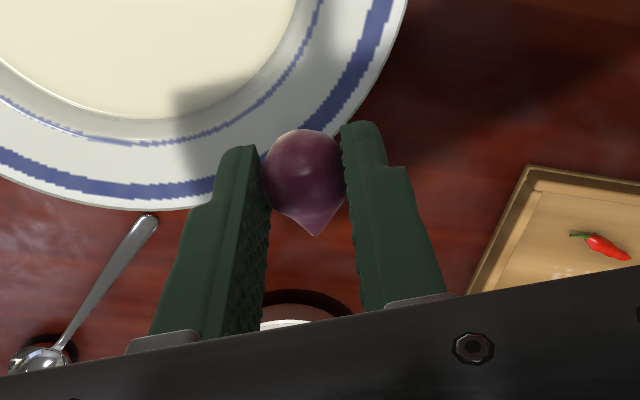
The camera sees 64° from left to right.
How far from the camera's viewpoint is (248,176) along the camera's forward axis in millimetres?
132

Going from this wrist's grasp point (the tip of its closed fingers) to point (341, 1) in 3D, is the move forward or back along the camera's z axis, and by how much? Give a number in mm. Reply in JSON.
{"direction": "forward", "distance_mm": 51}

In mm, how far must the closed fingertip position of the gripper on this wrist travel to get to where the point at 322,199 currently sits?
18

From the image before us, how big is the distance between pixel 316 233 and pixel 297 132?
33mm

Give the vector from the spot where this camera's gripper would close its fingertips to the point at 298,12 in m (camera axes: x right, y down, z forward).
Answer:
(-0.004, -0.067, 0.061)

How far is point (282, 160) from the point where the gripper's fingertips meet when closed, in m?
0.017

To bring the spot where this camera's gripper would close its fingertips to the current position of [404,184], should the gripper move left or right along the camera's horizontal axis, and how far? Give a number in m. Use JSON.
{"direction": "right", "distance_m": 0.023}

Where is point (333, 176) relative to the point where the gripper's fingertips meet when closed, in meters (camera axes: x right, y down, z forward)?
(0.008, 0.005, -0.015)

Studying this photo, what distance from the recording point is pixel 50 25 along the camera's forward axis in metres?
0.215

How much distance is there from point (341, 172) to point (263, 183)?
0.86 inches

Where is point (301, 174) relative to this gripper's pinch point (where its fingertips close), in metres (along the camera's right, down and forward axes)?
(0.000, 0.004, -0.018)

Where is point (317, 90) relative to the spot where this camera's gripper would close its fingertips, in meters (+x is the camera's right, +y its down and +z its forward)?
(0.004, -0.037, 0.070)

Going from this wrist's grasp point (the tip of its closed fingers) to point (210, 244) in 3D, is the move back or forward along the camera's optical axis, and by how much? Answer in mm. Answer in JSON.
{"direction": "back", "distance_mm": 43}

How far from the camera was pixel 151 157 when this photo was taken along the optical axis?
0.240 meters

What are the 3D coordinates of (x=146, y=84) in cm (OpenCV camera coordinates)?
(-7.9, -5.3, 23.1)

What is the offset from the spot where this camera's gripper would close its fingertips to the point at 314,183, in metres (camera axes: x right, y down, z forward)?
(0.003, 0.007, -0.016)

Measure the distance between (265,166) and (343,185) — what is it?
2.2 cm

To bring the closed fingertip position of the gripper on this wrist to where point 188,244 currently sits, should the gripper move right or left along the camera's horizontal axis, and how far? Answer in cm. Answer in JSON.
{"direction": "left", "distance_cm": 2.4}

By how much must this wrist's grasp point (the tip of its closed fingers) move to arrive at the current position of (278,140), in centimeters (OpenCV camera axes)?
(-0.7, -0.5, -1.0)

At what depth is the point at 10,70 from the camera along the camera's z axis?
22.5cm
